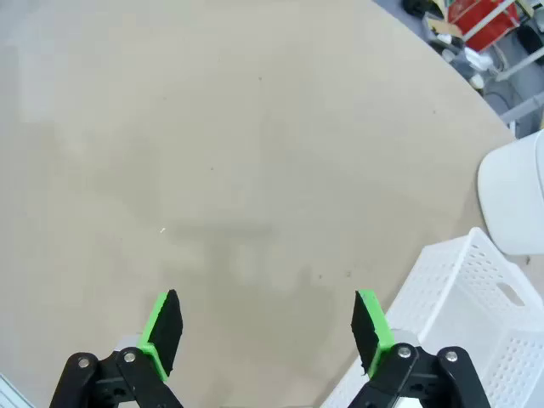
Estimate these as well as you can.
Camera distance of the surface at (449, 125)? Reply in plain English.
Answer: Somewhere near 306 mm.
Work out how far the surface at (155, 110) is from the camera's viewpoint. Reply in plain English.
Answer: It's roughly 247 mm from the lens.
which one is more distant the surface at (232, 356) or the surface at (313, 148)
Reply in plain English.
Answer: The surface at (313, 148) is further.
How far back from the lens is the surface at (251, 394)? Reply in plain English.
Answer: Roughly 231 mm from the viewpoint.
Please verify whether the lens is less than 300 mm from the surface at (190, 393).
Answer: Yes
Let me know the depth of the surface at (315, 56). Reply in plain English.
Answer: It's 283 mm away.
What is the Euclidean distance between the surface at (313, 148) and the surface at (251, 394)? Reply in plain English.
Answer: approx 222 mm
